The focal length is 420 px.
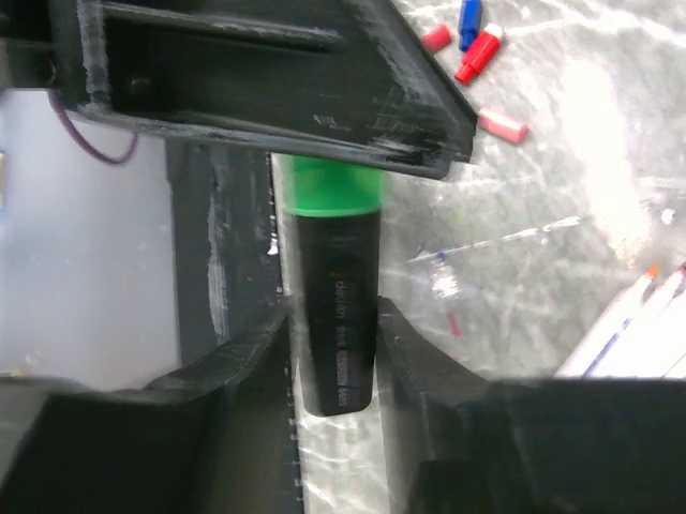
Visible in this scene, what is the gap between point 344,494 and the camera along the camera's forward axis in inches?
11.28

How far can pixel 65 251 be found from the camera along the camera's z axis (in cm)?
49.3

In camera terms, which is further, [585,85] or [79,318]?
[79,318]

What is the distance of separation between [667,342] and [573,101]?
0.146 metres

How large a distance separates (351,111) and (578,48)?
23.7cm

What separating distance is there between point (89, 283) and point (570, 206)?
472 millimetres

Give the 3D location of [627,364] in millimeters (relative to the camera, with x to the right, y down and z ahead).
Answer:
(141, 56, 212)

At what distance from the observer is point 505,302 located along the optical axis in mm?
256

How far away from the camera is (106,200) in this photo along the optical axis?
0.467 meters

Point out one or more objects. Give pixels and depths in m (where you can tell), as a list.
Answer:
- pink-red cap (503, 125): 0.267 m
- green cap (334, 182): 0.108 m
- black highlighter barrel (334, 322): 0.124 m
- blue cap (468, 16)

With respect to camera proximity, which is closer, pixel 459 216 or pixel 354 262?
pixel 354 262

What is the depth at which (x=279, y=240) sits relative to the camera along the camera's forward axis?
1.133 ft

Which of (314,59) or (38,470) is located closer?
(38,470)

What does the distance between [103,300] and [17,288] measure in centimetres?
19.2

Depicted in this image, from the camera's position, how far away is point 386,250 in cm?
29.9

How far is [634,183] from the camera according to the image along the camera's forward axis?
0.761ft

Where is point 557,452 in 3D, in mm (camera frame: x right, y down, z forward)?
(15, 15, 31)

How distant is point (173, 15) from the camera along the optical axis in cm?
9.0
